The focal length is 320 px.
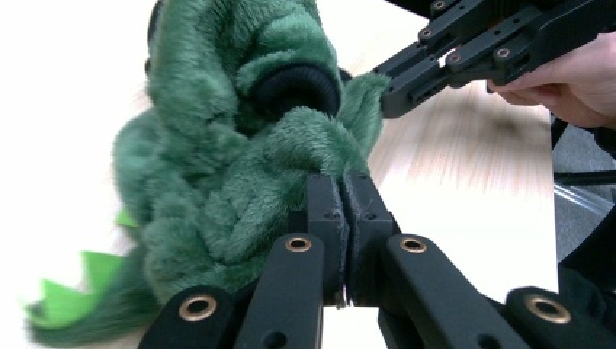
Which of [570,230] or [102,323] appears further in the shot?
[570,230]

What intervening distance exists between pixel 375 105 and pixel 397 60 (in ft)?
0.16

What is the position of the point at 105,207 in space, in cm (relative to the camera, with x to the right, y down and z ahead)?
(-10.4, 1.7, 16.1)

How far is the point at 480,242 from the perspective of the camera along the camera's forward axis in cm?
19.5

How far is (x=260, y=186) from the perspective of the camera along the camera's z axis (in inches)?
4.69

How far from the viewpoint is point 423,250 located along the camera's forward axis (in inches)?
2.73

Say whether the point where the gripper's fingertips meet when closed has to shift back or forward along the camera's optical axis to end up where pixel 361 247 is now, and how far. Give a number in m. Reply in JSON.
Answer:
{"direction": "back", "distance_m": 0.034}

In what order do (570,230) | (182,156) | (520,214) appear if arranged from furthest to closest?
1. (570,230)
2. (520,214)
3. (182,156)

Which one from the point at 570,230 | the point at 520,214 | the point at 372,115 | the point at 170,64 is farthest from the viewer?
the point at 570,230

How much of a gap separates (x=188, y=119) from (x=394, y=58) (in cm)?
14.0

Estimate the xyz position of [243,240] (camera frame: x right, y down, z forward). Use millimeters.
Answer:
(-22, 23, 108)

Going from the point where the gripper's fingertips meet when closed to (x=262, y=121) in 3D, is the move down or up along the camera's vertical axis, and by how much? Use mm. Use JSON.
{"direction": "up", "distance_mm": 29}

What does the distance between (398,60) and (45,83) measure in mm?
226

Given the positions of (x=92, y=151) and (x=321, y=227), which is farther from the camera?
(x=92, y=151)

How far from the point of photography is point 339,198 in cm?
9.1

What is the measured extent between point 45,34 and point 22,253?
17.6cm

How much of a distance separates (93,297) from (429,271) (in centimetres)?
13.6

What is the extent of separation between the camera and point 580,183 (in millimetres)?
1118

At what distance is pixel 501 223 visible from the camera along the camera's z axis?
208mm

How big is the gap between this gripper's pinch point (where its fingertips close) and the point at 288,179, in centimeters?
1.9

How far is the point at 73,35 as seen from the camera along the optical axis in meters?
0.23

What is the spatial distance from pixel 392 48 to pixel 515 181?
0.557ft

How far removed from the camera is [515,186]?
0.761 ft

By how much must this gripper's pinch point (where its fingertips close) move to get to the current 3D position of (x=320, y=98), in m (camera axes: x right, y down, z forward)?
(-0.005, -0.036, 0.010)

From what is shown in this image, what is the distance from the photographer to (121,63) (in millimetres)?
226

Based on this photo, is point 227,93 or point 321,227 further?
point 227,93

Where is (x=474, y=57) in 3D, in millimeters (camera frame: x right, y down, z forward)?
(89, -62, 165)
